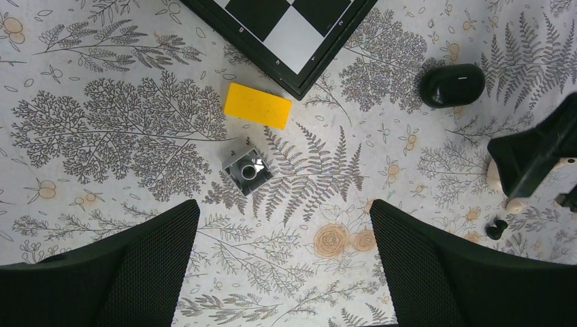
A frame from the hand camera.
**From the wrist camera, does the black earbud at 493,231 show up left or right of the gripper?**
Right.

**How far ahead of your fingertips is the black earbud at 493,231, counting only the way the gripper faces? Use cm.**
8.5 centimeters.

